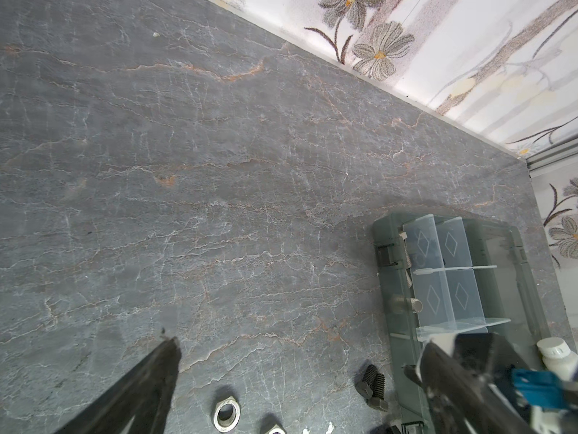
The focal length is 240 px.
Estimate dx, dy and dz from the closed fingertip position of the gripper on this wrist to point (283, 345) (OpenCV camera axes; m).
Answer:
(-0.009, 0.080, 0.167)

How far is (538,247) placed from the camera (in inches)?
20.97

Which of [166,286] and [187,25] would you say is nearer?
[166,286]

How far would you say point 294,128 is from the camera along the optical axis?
344 millimetres

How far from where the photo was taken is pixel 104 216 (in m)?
0.231

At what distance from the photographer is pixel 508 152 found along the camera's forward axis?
59.6 cm

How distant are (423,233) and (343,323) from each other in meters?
0.162

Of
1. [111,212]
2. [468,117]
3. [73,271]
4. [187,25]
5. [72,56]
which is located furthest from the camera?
[468,117]

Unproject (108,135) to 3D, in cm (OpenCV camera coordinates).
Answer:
(-18.1, -7.7, 24.9)

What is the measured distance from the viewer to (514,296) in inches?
17.60

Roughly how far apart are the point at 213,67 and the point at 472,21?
422 millimetres

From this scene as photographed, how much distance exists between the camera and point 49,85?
241mm

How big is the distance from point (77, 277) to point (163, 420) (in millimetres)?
182

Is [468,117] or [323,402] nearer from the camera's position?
[323,402]

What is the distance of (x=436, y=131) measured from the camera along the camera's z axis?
1.594 ft

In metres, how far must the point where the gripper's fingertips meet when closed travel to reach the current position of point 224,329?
0.173

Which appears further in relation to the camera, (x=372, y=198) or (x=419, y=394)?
(x=372, y=198)

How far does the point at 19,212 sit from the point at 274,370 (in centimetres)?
26.3

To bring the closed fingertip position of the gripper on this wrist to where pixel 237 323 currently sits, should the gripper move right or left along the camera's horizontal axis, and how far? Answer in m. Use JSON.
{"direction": "left", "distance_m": 0.055}

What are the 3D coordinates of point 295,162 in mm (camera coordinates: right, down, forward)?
(10, -70, 330)

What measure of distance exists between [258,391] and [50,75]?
1.162 feet

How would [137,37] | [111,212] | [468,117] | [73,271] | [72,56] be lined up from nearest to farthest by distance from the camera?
[73,271] < [111,212] < [72,56] < [137,37] < [468,117]

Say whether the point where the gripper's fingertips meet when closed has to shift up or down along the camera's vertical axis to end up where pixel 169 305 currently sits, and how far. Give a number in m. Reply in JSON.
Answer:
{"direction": "down", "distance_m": 0.028}

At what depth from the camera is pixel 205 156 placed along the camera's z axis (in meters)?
0.282

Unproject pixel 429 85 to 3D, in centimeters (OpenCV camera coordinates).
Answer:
(29.1, -25.5, 48.8)

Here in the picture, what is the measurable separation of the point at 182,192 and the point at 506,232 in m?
0.613

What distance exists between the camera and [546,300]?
1.607ft
